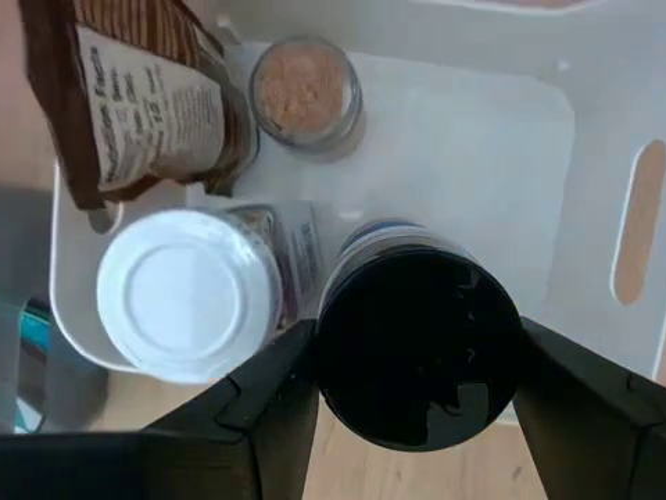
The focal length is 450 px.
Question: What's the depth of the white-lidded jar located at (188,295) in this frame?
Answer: ~112 mm.

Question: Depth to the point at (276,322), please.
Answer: ~117 mm.

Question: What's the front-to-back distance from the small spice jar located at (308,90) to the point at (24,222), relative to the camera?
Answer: ~77 mm.

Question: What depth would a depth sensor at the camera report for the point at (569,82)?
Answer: ~192 mm.

